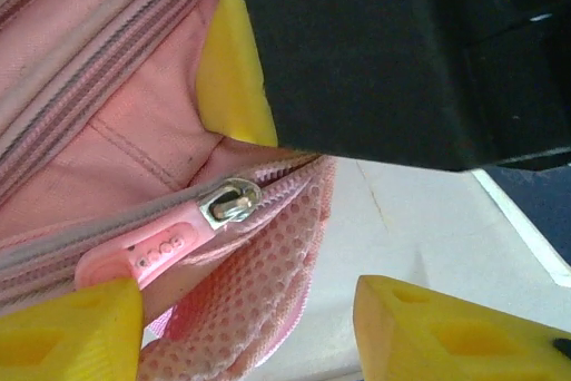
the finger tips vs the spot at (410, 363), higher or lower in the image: higher
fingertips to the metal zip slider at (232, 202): 2.1 centimeters
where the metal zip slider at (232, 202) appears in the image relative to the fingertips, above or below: above
